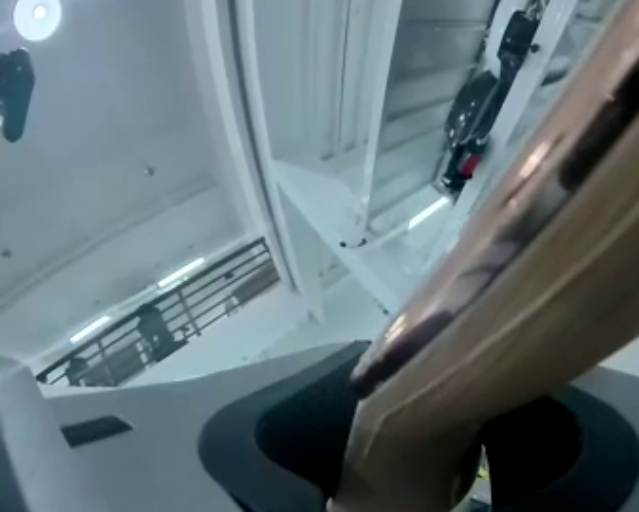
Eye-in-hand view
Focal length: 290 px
[request] Work out how far point <408, 21> is from the camera's viewpoint.
[reply] 64 cm.
[request] For this image, is point <239, 294> less than 800 cm away from the camera? Yes or no?
[reply] Yes.
[request] Am I right that point <380, 143> is closer to the camera than point <222, 277>, or not? Yes or no?
[reply] Yes.
[request] is point <357, 162> closer than 140 cm to the camera
Yes or no?
[reply] No.
[request] How far into the scene is point <268, 306>, counting from the camera?
[reply] 452 cm.
[request] Depth of point <220, 162> from the viewer?
[reply] 509 cm.
[request] What's the length of the vector from point <380, 143> to point <357, 162>?
[reply] 174 cm.
